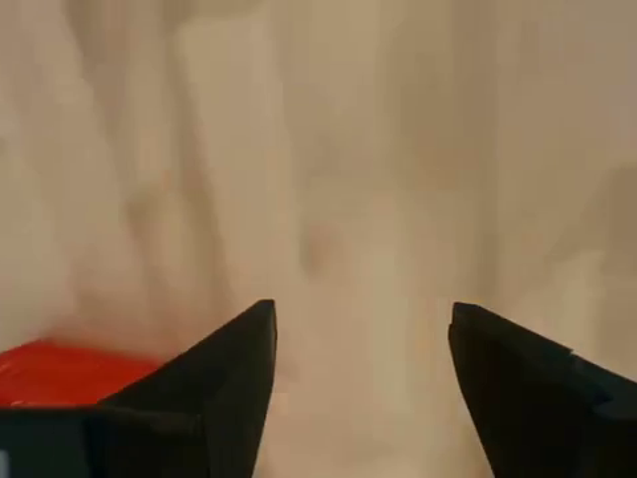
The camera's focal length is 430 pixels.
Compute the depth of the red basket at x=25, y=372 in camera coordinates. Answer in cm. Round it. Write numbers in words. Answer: Twenty-three centimetres.
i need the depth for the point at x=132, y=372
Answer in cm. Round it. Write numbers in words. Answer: Twenty-four centimetres.
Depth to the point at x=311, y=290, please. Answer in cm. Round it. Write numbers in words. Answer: Twenty-two centimetres.
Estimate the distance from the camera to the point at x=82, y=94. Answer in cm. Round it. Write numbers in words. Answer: Twenty-one centimetres.
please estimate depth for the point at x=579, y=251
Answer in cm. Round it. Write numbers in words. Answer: Nineteen centimetres.
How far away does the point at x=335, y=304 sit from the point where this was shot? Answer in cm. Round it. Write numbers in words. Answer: Twenty-two centimetres.
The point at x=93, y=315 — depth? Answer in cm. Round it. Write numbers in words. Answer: Twenty-five centimetres.
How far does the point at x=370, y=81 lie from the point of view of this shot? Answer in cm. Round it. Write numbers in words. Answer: Eighteen centimetres.
